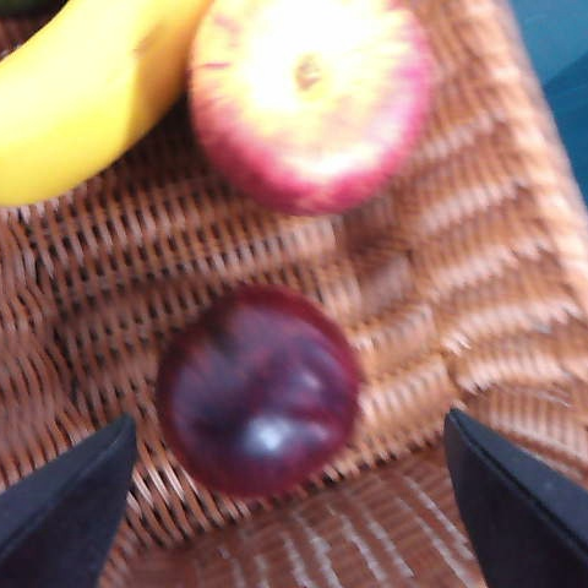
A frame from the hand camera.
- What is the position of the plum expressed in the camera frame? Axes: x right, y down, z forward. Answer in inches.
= -0.3, 0.9, 5.4
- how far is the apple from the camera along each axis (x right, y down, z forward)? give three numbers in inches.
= 0.2, -2.0, 5.6
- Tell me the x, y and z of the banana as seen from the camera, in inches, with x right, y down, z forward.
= -2.5, -1.9, 5.7
